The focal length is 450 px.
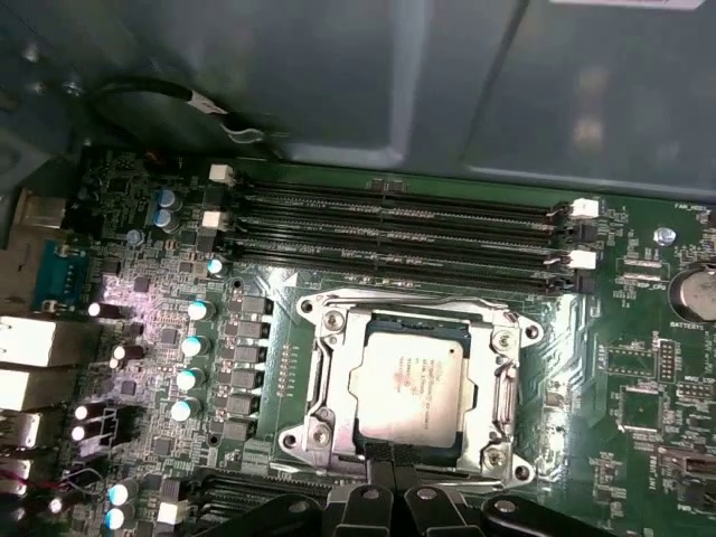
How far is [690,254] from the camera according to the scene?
183mm

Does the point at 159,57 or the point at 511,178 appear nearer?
the point at 159,57

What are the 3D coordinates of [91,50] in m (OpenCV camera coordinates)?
(-0.081, -0.069, 0.135)

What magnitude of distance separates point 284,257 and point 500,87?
0.108 meters

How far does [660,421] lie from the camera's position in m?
0.175

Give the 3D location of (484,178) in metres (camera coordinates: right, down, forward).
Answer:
(0.055, -0.042, 0.191)

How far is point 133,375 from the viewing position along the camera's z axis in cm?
19.0

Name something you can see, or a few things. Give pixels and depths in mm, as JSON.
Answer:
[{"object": "green board", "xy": [147, 324], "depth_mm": 193}, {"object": "cover", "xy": [327, 370], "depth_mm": 180}, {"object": "cpu", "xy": [408, 384], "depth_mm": 175}]

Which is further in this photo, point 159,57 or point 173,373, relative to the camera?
point 173,373

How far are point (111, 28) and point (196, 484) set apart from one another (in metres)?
0.158

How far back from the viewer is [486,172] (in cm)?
18.7

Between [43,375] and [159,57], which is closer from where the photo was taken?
[159,57]

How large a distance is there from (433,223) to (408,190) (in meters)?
0.018

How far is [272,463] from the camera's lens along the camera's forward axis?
0.596ft

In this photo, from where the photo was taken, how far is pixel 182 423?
7.34 inches

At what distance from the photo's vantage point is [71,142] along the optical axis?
162mm

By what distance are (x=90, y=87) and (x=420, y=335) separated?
0.149 m

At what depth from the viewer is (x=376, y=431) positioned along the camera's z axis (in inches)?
6.86
